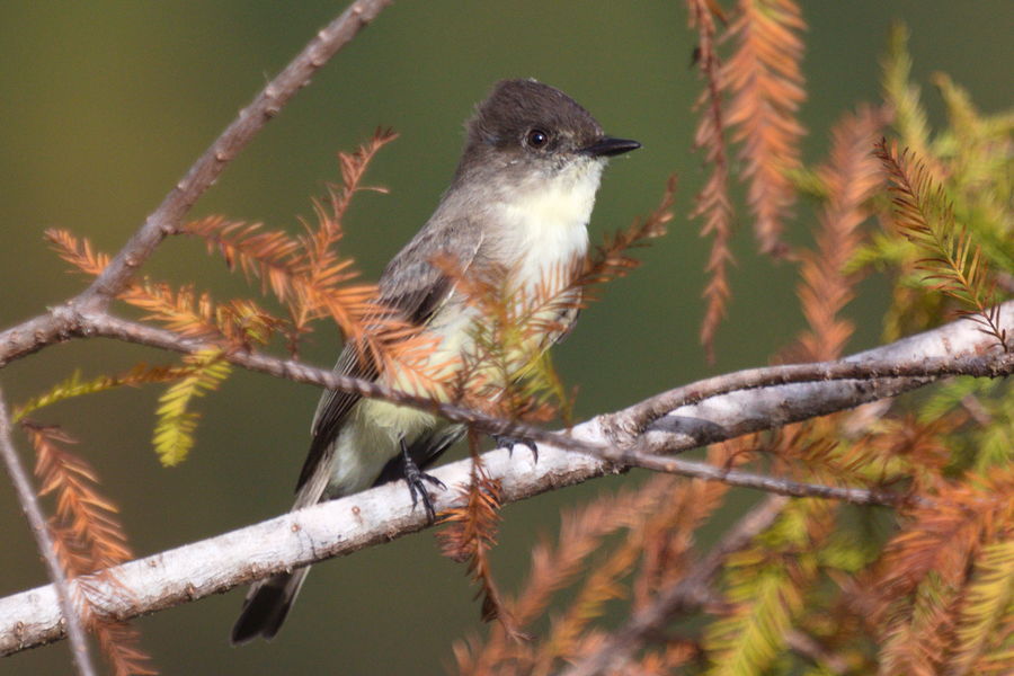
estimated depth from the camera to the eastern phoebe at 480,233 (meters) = 0.413
